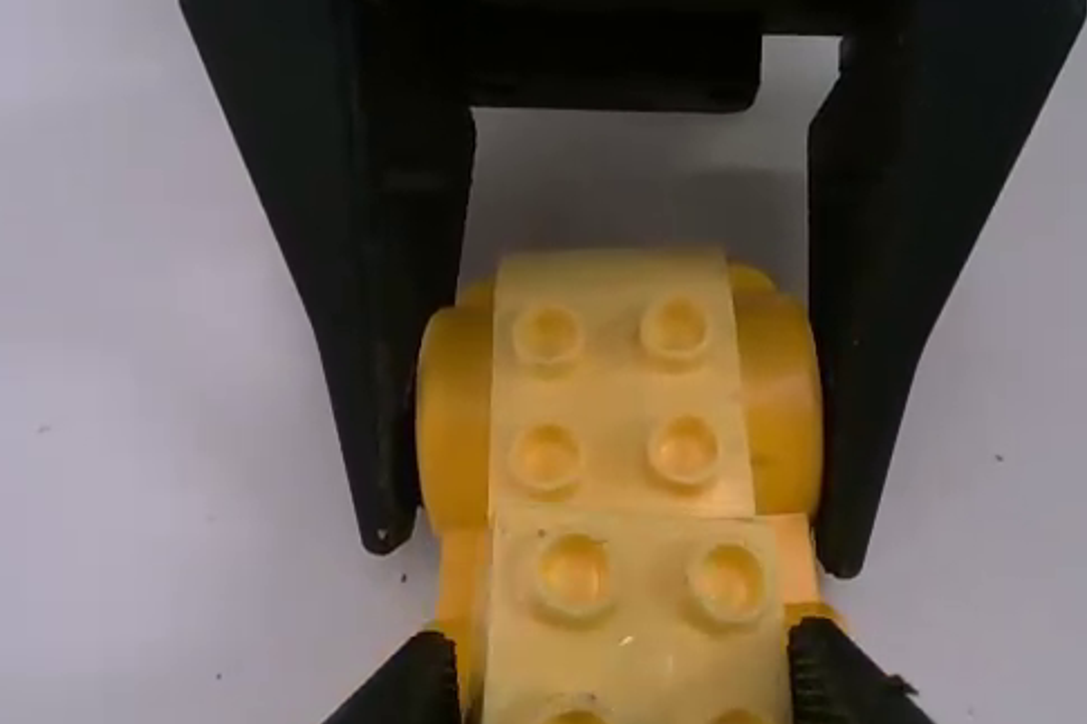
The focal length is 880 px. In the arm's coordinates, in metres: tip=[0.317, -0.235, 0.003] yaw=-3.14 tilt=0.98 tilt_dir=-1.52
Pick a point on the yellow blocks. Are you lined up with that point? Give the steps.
Yellow blocks: at (651, 664)
Going straight down, the gripper lands at: (624, 675)
Offset right in the picture: about 0.003 m
Offset up in the picture: about 0.000 m
Picture right, in the arm's axes = (cos(yaw), sin(yaw)) = (cos(-3.14), sin(-3.14)) = (-1.000, -0.002)
Picture up, in the arm's axes = (-sin(yaw), cos(yaw)) = (0.002, -1.000)
Move = offset right * picture right + offset up * picture up = 0.003 * (-1.000, -0.002) + 0.000 * (0.002, -1.000) = (-0.003, 0.000) m
Goal = tip + move = (0.317, -0.235) + (-0.003, 0.000) = (0.314, -0.235) m
Distance to move = sqrt((-0.003)^2 + 0.000^2) = 0.003 m
Lined up (within 0.02 m)? 0.003 < 0.02, so yes
